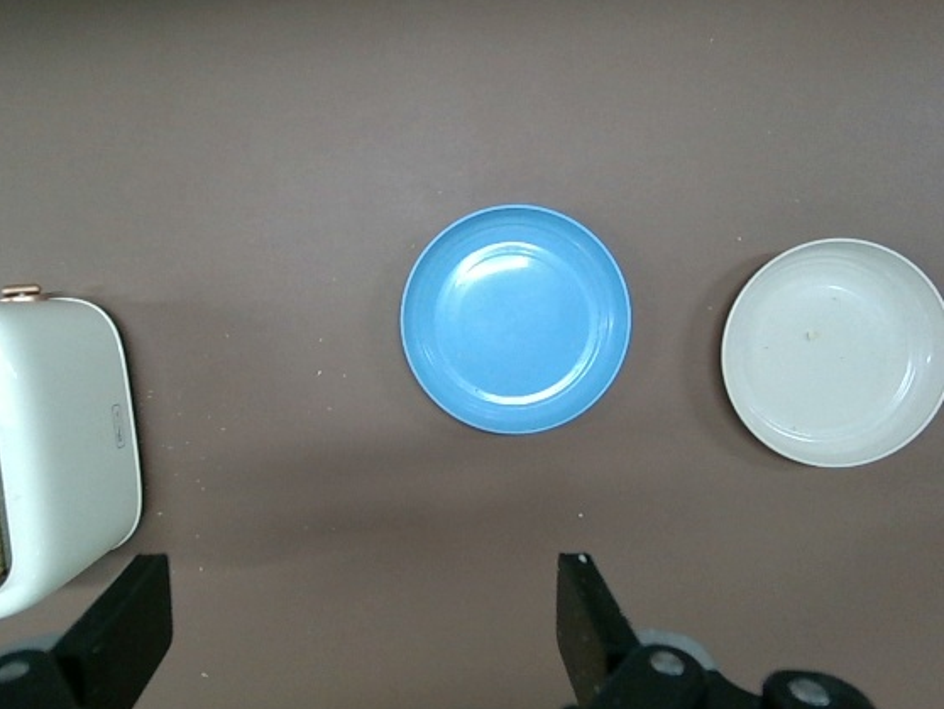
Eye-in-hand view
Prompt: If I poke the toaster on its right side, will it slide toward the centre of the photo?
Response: no

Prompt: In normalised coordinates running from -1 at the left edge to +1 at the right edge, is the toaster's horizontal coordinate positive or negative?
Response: negative

